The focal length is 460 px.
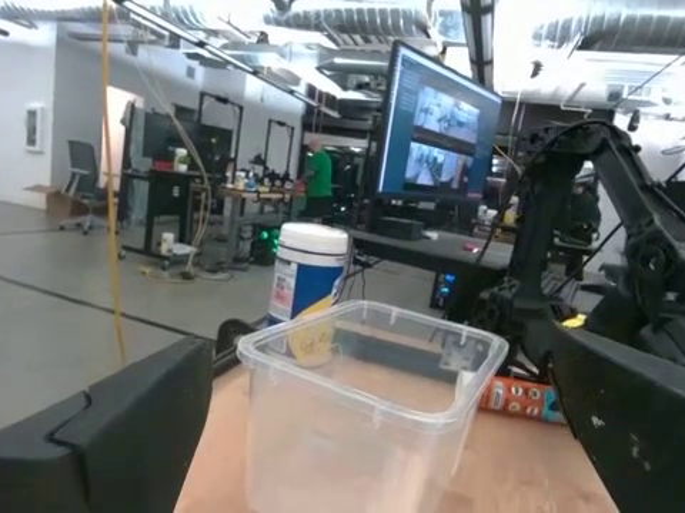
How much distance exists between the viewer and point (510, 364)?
28.36 inches

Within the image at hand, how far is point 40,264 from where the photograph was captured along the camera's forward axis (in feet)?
12.838

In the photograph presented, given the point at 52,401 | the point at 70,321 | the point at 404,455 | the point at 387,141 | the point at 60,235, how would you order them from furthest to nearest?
1. the point at 60,235
2. the point at 70,321
3. the point at 52,401
4. the point at 387,141
5. the point at 404,455

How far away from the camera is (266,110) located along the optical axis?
5818mm

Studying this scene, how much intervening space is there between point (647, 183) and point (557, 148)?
13.1cm

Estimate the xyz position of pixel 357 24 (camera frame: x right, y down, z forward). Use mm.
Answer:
(138, -2213, 4417)

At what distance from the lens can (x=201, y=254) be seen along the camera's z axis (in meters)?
4.543

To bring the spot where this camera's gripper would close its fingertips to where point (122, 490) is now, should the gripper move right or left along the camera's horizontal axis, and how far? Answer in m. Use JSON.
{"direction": "left", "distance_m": 0.041}

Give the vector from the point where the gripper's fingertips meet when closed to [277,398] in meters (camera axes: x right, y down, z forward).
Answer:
(-0.058, 0.089, 0.243)

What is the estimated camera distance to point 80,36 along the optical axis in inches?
209.53

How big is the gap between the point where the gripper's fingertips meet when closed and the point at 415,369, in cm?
46.5

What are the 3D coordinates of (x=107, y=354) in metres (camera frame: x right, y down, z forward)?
(-1.267, 0.527, 2.452)

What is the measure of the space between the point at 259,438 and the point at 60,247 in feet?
16.524

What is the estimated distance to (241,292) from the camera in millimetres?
3935

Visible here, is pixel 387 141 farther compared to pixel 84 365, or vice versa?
pixel 84 365

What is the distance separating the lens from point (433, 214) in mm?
1598

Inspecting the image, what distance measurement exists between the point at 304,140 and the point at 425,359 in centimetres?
557.5

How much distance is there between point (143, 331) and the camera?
2822 mm

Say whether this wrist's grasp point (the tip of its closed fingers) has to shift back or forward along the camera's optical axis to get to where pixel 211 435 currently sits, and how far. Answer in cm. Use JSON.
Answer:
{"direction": "forward", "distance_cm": 38.8}

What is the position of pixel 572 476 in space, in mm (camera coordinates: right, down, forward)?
(261, 250, 522)

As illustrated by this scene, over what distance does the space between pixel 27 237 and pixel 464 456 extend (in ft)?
17.956

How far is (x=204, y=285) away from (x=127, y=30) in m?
3.542

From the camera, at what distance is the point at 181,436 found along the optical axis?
87 mm

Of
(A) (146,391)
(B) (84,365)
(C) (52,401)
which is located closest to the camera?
(A) (146,391)

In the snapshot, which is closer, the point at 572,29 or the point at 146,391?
the point at 146,391

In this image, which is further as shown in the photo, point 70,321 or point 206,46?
point 206,46

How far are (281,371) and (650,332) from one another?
39.0 cm
